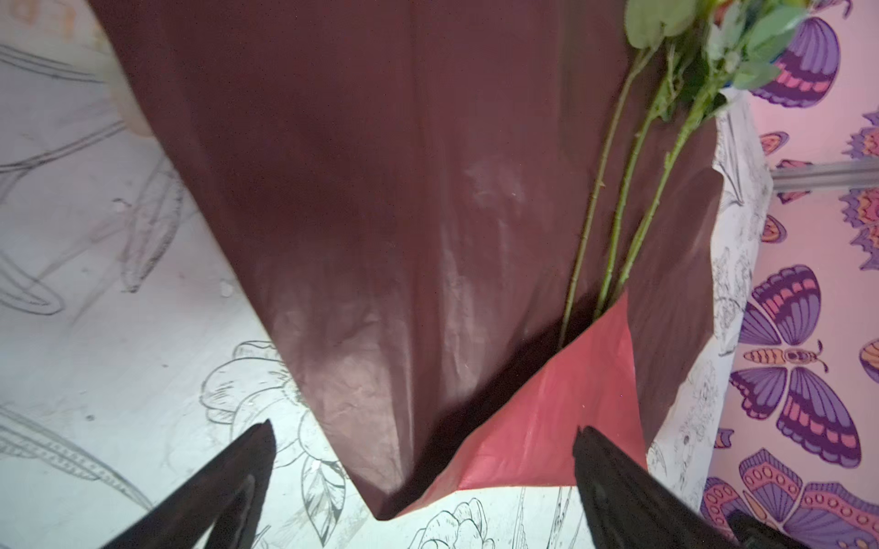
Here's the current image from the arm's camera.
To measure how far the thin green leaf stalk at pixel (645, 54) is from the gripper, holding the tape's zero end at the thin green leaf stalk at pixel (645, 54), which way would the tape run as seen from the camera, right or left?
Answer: left
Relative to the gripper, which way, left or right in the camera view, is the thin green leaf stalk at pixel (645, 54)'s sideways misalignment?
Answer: right
